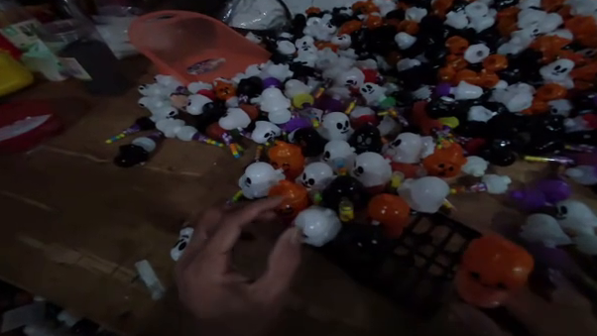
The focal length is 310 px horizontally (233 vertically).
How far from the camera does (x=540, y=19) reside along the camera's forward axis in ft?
1.479

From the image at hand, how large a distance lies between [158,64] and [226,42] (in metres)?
0.185

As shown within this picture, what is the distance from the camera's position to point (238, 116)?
424 mm

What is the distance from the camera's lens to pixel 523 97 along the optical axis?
0.425 m

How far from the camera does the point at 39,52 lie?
637 millimetres

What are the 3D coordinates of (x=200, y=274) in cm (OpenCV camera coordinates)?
(-5.9, 8.6, 21.0)

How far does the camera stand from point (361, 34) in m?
0.591

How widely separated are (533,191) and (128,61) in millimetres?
841

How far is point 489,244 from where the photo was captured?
0.186 metres

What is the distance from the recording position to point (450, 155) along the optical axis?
0.292 m

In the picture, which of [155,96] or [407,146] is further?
[155,96]

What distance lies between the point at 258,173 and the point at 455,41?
1.542 feet

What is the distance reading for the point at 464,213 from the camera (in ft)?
1.193

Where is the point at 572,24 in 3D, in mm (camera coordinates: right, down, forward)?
(445, -305, 446)

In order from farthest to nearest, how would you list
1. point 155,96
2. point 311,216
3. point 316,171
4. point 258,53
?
point 258,53 > point 155,96 > point 316,171 > point 311,216

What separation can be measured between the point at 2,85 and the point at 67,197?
40.6 cm

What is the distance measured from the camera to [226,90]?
498mm

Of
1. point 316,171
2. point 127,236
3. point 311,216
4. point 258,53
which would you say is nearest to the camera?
point 311,216

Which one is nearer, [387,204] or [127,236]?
[387,204]

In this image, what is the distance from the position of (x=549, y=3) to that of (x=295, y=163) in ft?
1.971

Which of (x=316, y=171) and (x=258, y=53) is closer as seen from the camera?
(x=316, y=171)

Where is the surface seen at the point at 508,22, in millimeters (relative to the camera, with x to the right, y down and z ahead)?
(368, -336, 485)

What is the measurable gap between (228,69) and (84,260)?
552 mm
